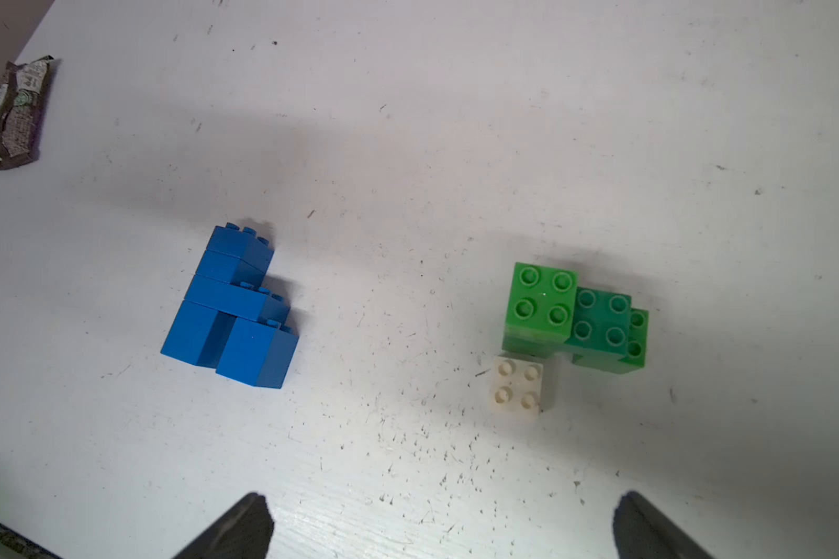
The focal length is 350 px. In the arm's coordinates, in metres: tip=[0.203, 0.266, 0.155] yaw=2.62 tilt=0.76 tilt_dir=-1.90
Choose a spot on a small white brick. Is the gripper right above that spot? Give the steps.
Small white brick: pixel (518, 383)
Where the gripper would land: (482, 458)
Error right in the picture: about 0.026 m
Error up in the picture: about 0.044 m
Picture right, in the arm's axes = (cos(yaw), sin(yaw)) = (cos(2.62), sin(2.62)) = (-0.867, 0.498)
Picture up, in the arm's axes = (-sin(yaw), cos(yaw)) = (-0.498, -0.867)
Move = error right * picture right + error up * picture up = 0.026 * (-0.867, 0.498) + 0.044 * (-0.498, -0.867) = (-0.044, -0.025) m
Goal = tip + move = (0.203, 0.266) + (-0.044, -0.025) = (0.159, 0.241) m
Length of the move = sqrt((-0.044)^2 + (-0.025)^2) = 0.051 m
Lined up (within 0.02 m)? 0.051 >= 0.02, so no
